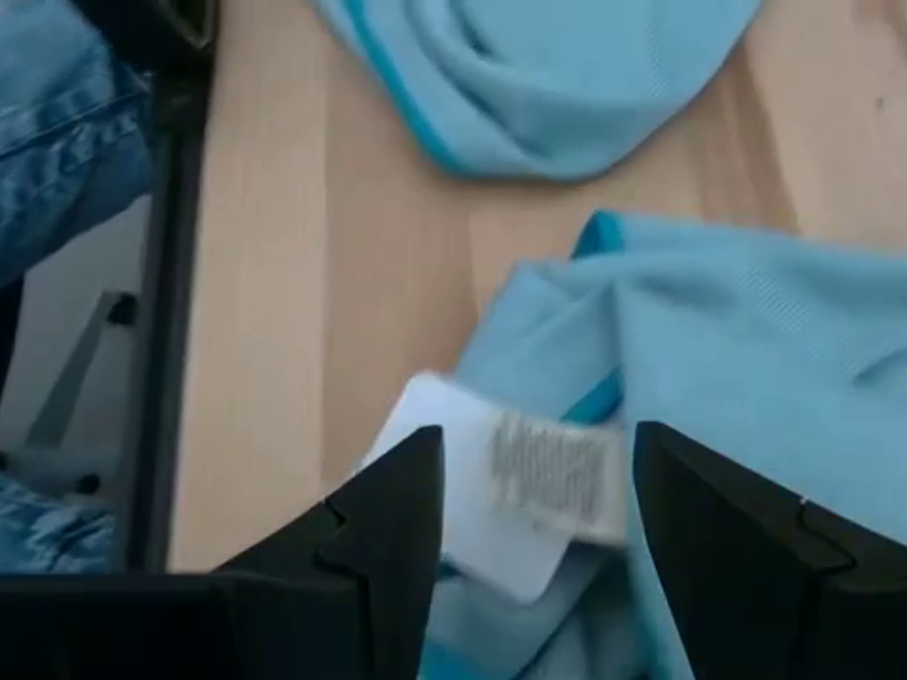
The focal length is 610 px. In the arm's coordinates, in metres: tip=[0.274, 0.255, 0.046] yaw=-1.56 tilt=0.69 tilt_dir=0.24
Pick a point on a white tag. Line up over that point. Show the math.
White tag: pixel (522, 495)
Where the gripper would land: (549, 463)
Gap right in the image ≈ -0.005 m
Gap up in the image ≈ -0.007 m
Image right, in the arm's axes = (cos(yaw), sin(yaw)) = (cos(-1.56), sin(-1.56)) = (0.011, -1.000)
Image up, in the arm's axes = (-sin(yaw), cos(yaw)) = (1.000, 0.011)
Move = gap right × image right + gap up × image up = -0.005 × (0.011, -1.000) + (-0.007) × (1.000, 0.011) = (-0.007, 0.005) m
New position = tip + move = (0.274, 0.255) + (-0.007, 0.005) = (0.267, 0.260) m
Length of the move = √((-0.007)² + 0.005²) = 0.009 m
Lined up before the move (within 0.02 m)? 0.009 < 0.02, so yes
